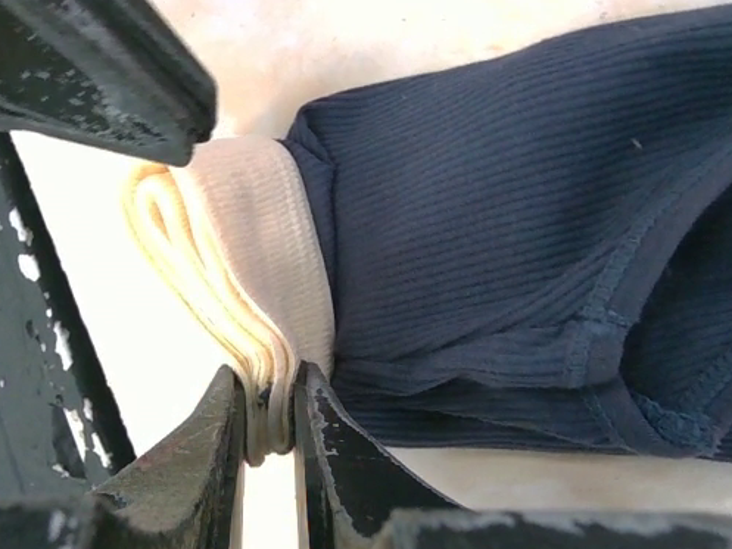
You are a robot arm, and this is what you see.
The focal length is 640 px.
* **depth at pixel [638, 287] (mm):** 108
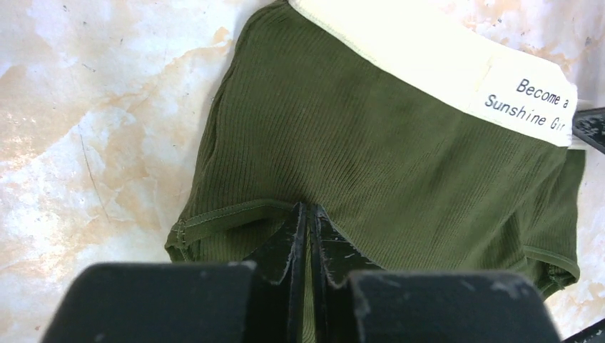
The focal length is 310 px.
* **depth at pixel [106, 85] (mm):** 114
